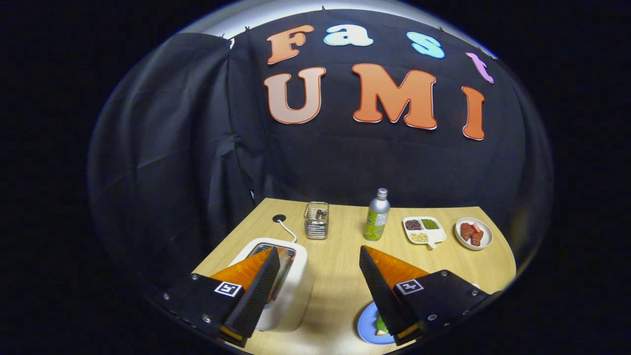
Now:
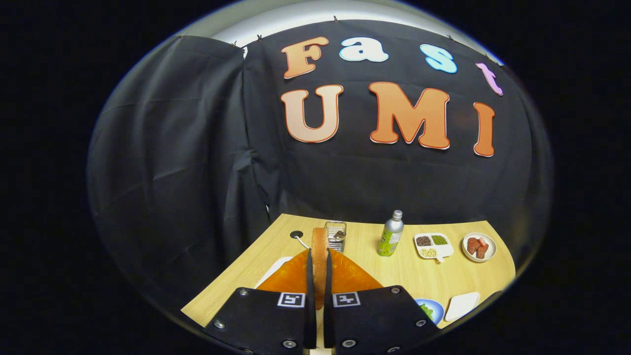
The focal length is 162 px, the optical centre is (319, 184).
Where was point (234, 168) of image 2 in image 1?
[217, 153]
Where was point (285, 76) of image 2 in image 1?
[268, 61]
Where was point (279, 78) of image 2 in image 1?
[263, 64]
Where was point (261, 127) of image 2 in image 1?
[244, 112]
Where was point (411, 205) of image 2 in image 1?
[400, 187]
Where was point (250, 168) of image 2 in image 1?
[233, 153]
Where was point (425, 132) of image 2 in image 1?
[410, 112]
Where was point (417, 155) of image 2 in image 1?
[403, 135]
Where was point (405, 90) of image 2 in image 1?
[389, 71]
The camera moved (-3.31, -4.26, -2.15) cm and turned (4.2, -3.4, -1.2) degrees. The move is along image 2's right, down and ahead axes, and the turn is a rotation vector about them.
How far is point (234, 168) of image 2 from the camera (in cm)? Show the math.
Match in image 1: (217, 153)
Lens distortion: too large to triangulate
Depth ≈ 81.5 cm
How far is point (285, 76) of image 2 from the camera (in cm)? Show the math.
Match in image 1: (268, 61)
Lens distortion: too large to triangulate
Depth ≈ 68.1 cm
